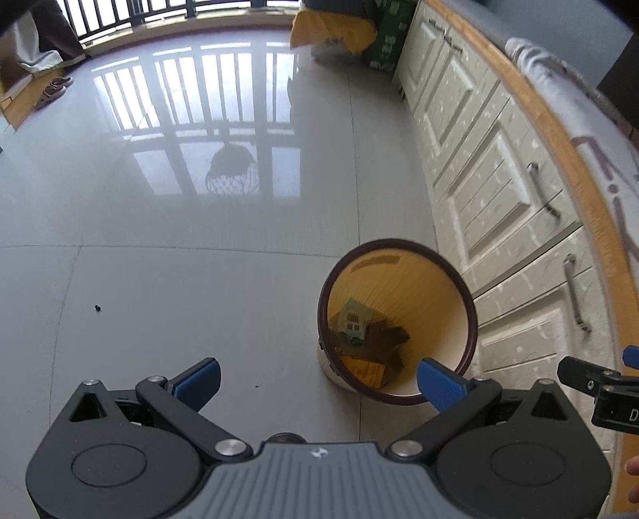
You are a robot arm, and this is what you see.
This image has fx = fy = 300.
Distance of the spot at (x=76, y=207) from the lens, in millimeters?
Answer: Estimated at 702 millimeters.
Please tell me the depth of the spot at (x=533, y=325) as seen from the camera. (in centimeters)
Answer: Somewhere near 37.5 centimeters.
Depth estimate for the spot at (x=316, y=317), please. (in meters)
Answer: Looks like 0.664 meters.
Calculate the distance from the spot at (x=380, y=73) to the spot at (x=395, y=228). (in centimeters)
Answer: Approximately 90.0 centimeters.
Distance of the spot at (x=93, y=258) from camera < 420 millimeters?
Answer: no
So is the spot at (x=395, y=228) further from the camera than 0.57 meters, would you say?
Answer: yes
